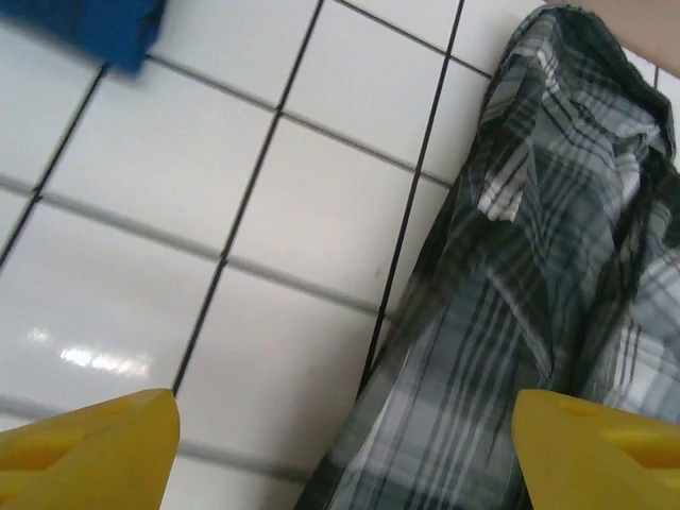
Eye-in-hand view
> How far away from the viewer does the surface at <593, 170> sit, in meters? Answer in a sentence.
Looking through the camera, the surface at <593, 170> is about 0.30 meters away.
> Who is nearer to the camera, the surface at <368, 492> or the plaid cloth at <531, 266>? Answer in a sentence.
Between the plaid cloth at <531, 266> and the surface at <368, 492>, the nearer to the camera turns out to be the surface at <368, 492>.
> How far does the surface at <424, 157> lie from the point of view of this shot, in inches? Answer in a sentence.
Measured from the camera, the surface at <424, 157> is 11 inches away.
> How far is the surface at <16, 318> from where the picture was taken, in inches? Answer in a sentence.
From the viewpoint of this photo, the surface at <16, 318> is 8 inches away.
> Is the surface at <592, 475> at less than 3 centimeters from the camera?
Nope.
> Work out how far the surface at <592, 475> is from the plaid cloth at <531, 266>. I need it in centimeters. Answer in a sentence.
Going straight from the surface at <592, 475> to the plaid cloth at <531, 266> covers 21 centimeters.
